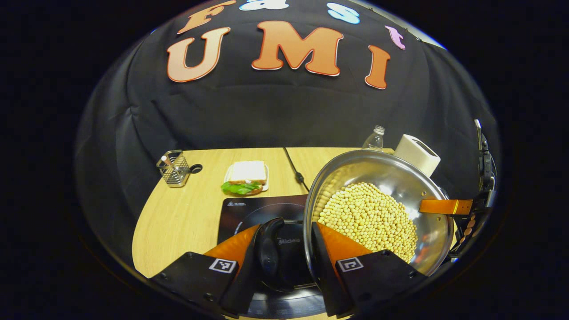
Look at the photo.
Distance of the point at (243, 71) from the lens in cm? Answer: 40.4 centimetres
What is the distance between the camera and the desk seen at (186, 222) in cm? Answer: 27.2 centimetres
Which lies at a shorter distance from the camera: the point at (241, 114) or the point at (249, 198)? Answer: the point at (249, 198)
